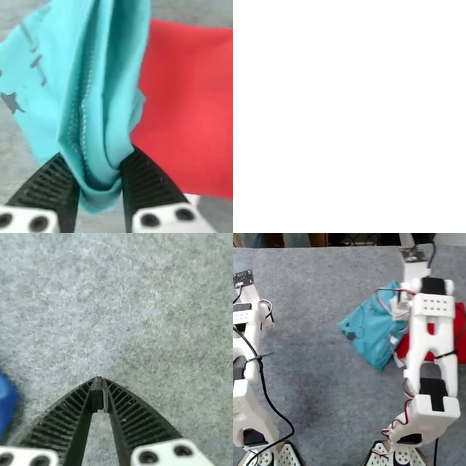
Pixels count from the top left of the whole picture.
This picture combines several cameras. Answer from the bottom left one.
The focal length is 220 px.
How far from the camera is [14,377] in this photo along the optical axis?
14.0 centimetres

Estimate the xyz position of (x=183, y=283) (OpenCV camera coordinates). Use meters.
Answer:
(0.044, -0.043, 0.145)

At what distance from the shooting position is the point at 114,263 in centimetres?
14.1

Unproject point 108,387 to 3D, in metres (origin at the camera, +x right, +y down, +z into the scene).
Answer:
(-0.004, 0.020, 0.120)

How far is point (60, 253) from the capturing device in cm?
13.8

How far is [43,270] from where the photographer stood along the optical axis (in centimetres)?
13.8

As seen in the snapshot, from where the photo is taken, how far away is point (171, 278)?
144mm

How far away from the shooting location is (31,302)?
13.8 centimetres

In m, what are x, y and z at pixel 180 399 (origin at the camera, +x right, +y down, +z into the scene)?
(0.043, 0.034, 0.149)

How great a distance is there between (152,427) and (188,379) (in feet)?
0.224

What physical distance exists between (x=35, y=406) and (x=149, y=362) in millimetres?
79

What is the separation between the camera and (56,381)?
0.466ft

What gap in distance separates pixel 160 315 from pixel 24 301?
0.086m

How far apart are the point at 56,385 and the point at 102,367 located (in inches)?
1.25

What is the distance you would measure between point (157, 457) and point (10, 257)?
13.6 cm

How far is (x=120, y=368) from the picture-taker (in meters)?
0.144

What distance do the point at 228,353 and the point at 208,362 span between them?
0.59 inches

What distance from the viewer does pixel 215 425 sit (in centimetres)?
15.2
